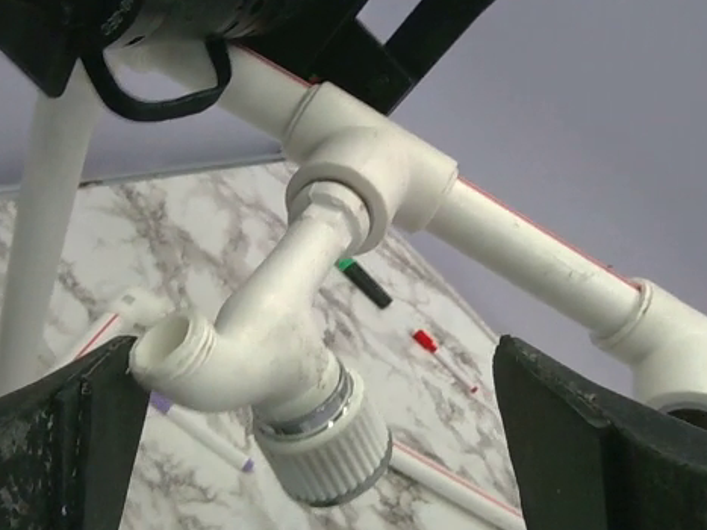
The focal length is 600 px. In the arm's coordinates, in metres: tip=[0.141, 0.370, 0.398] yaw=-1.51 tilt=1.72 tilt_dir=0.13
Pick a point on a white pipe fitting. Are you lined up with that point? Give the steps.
White pipe fitting: at (341, 141)
Where the gripper would land, going straight down: (303, 380)
Gap right in the image ≈ 0.000 m
Gap up in the image ≈ 0.089 m
Image right, in the arm's axes = (cos(yaw), sin(yaw)) = (cos(-1.51), sin(-1.51)) = (0.061, -0.998)
Image up, in the arm's axes = (-sin(yaw), cos(yaw)) = (0.998, 0.061)
Move = gap right · image right + gap up · image up = 0.000 · (0.061, -0.998) + 0.089 · (0.998, 0.061) = (0.089, 0.005) m
Goal = tip + move = (0.141, 0.370) + (0.089, 0.005) = (0.230, 0.375) m
Distance to move = √(0.089² + 0.005²) = 0.089 m
Lined up (within 0.02 m)? 0.089 ≥ 0.02, so no
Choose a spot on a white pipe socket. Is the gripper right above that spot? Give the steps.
White pipe socket: at (691, 365)
Where the gripper would land, going straight down: (303, 380)
Gap right in the image ≈ 0.141 m
Gap up in the image ≈ 0.041 m
Image right, in the arm's axes = (cos(yaw), sin(yaw)) = (cos(-1.51), sin(-1.51)) = (0.061, -0.998)
Image up, in the arm's axes = (-sin(yaw), cos(yaw)) = (0.998, 0.061)
Move = gap right · image right + gap up · image up = 0.141 · (0.061, -0.998) + 0.041 · (0.998, 0.061) = (0.050, -0.138) m
Goal = tip + move = (0.141, 0.370) + (0.050, -0.138) = (0.191, 0.232) m
Distance to move = √(0.050² + (-0.138)²) = 0.147 m
Lined up (within 0.02 m)? 0.147 ≥ 0.02, so no
